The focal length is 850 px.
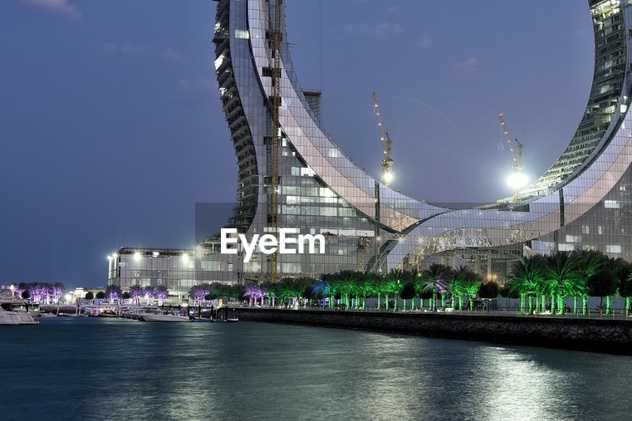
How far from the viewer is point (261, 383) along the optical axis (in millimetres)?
35994

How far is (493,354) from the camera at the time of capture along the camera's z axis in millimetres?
51305

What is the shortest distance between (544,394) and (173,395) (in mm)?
13872

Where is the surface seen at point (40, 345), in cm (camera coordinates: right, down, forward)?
(-2087, 1024, 6537)

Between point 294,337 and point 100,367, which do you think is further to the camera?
point 294,337

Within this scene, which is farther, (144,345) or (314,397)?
(144,345)

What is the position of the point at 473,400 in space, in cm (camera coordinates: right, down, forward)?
(554, 669, 2954)

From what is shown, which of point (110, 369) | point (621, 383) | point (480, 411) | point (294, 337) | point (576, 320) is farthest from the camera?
point (294, 337)

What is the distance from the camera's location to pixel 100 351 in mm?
57468

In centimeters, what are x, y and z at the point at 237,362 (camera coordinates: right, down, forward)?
(-439, 850, 4756)

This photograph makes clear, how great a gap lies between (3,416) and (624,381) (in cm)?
2414

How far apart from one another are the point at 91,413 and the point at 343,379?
40.7ft

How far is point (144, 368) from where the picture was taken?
4499cm

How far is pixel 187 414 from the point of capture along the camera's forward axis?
27.1m

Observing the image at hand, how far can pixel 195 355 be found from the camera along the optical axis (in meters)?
53.4

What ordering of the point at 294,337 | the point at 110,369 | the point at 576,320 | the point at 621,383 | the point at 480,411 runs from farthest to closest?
the point at 294,337 → the point at 576,320 → the point at 110,369 → the point at 621,383 → the point at 480,411

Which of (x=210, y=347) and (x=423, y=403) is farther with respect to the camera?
(x=210, y=347)

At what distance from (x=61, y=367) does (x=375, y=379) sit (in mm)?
17957

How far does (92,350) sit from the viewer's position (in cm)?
5942

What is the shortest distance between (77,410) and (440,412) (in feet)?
39.2

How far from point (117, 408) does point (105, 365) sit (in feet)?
59.8

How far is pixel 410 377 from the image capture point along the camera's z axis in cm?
3831

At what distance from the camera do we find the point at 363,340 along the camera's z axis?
69.4m
